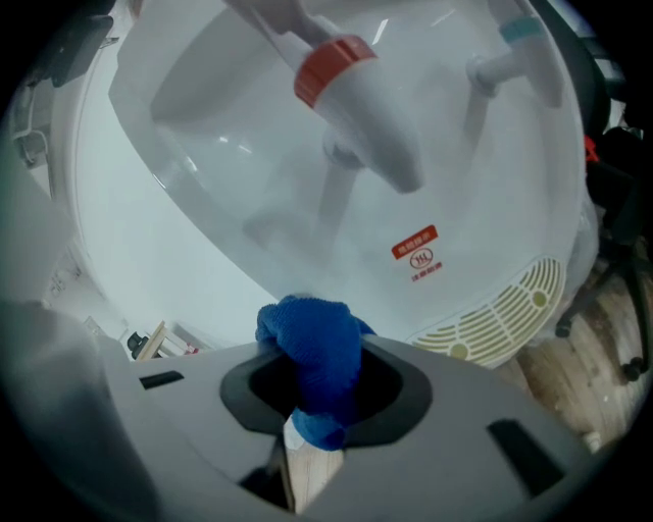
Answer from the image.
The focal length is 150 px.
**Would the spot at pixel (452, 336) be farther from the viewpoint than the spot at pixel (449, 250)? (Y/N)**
Y.

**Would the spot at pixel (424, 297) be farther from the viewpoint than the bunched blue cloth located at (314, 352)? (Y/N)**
Y.

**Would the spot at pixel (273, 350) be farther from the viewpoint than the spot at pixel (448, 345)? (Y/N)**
N.

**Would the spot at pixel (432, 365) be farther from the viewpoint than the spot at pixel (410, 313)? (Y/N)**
N.

